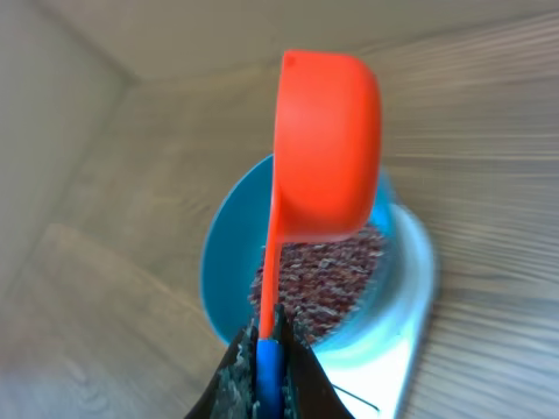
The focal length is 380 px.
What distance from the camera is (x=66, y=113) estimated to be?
33.90 inches

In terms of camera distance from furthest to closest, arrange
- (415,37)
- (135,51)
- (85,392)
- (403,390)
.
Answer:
(135,51) > (85,392) > (415,37) > (403,390)

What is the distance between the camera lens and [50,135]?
2.789 ft

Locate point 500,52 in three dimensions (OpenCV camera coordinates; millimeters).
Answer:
(210, -149, 355)

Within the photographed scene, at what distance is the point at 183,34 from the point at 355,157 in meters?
0.641

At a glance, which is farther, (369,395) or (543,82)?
(543,82)

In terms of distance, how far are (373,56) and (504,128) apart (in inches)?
7.74

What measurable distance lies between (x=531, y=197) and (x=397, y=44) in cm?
24.8

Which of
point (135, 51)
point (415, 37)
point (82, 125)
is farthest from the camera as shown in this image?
point (82, 125)

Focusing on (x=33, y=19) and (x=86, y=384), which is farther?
(x=33, y=19)

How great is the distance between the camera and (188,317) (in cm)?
45.0

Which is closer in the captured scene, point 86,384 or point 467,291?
point 467,291

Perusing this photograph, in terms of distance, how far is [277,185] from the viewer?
0.101 m

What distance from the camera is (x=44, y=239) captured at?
82.3 cm

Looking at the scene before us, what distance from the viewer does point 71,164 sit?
892 millimetres

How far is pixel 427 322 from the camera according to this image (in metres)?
0.289

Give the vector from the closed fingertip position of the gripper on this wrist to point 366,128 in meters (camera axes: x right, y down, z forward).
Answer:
(0.023, -0.056, 0.006)

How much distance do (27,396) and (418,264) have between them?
639 millimetres

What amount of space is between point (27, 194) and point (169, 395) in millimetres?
663

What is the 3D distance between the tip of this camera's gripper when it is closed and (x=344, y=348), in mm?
205

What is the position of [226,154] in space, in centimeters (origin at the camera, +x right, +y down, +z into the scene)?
(-7.7, -8.1, 55.2)

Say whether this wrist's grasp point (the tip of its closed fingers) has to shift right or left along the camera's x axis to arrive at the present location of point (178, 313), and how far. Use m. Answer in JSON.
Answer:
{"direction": "left", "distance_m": 0.123}

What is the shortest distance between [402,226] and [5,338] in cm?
79.6

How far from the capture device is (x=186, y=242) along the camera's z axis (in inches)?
20.28

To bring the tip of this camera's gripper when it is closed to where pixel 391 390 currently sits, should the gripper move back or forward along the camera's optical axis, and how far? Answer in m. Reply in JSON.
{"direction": "forward", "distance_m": 0.168}

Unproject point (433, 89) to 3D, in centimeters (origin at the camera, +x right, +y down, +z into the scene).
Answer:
(15.8, -12.3, 38.3)

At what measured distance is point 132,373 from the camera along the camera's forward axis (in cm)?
46.7
